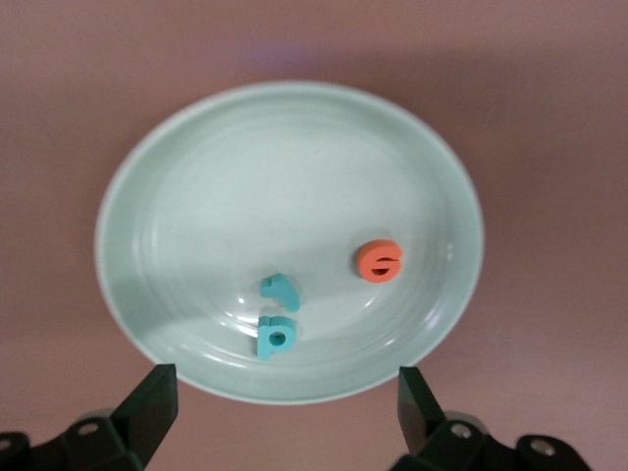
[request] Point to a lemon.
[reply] Not visible
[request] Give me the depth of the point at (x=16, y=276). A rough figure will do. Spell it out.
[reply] Twenty-two centimetres
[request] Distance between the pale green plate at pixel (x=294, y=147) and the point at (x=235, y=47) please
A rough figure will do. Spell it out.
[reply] Five centimetres
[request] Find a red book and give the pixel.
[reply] Red book not visible
